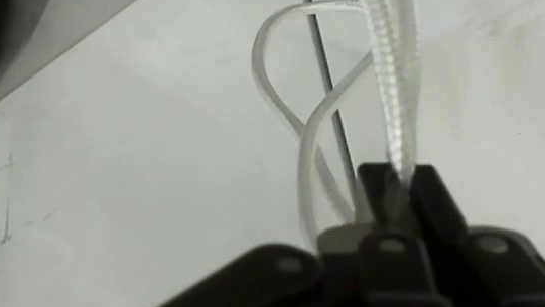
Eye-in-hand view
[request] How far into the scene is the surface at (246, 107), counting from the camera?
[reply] 0.496m
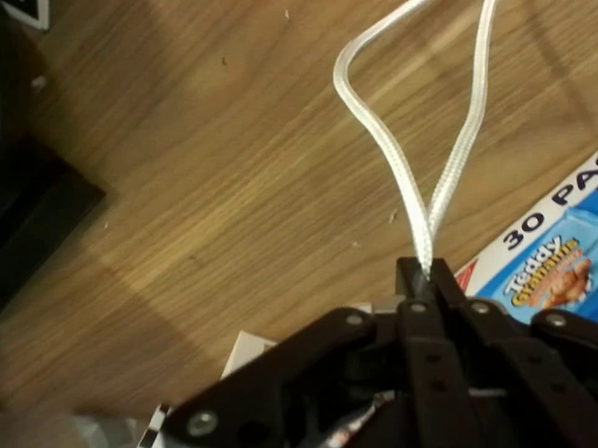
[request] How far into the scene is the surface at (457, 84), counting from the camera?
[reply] 0.293m
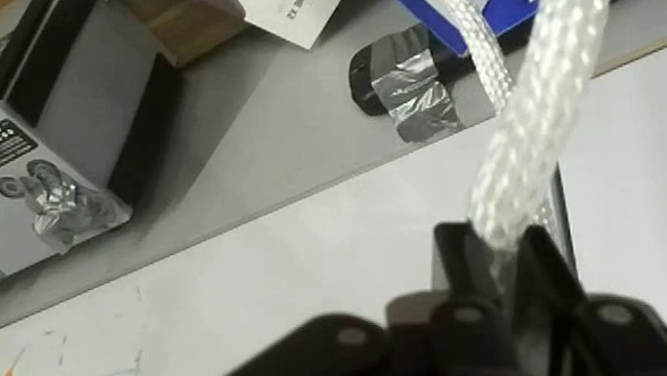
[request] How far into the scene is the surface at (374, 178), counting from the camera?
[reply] 0.566m
